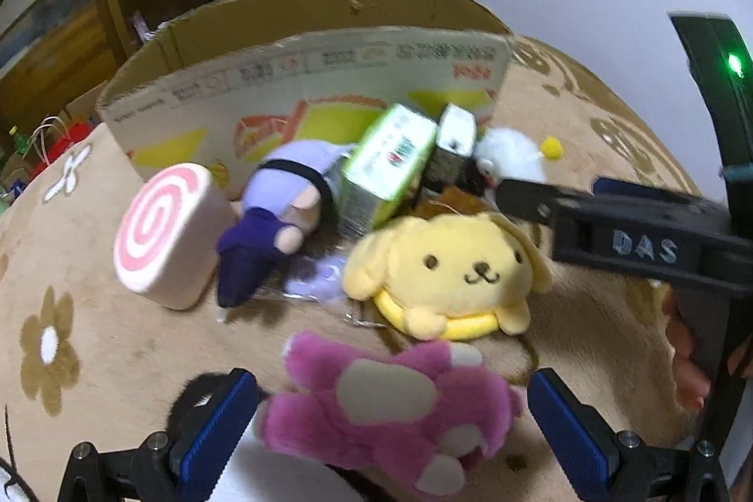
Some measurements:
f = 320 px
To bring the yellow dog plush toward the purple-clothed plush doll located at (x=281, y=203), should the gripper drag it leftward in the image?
Yes.
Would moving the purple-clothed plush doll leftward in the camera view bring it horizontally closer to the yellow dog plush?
No.
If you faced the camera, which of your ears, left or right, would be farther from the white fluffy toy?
Right.
